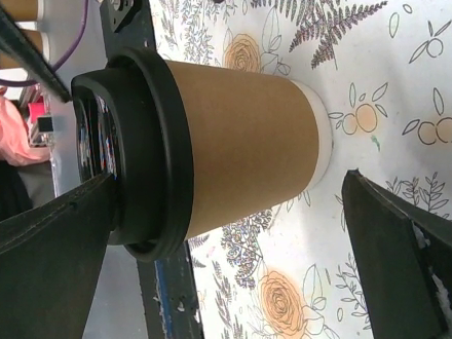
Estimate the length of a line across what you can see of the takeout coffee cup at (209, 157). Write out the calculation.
True size ≈ 7.1 cm
Edge pixels: (166, 62), (238, 219)
Size in pixels = √((238 − 166)² + (219 − 62)²) = 173 px
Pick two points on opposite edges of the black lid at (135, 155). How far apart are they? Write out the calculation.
True size ≈ 8.1 cm
Edge pixels: (123, 50), (148, 260)
Size in pixels = √((148 − 123)² + (260 − 50)²) = 211 px
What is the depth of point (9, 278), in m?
0.079
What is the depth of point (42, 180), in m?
1.091
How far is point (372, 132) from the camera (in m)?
0.179
